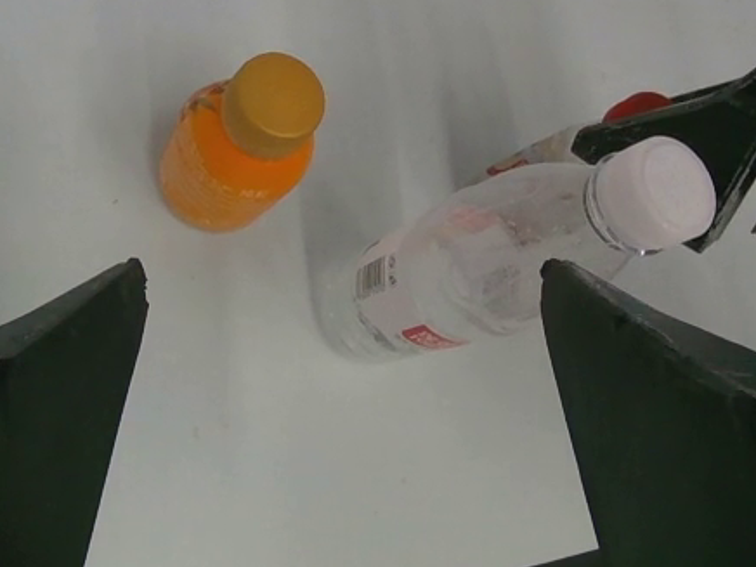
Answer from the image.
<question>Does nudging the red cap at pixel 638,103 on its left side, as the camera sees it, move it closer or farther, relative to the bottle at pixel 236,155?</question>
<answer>farther</answer>
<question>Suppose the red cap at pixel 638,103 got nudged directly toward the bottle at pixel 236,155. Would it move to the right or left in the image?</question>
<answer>left</answer>
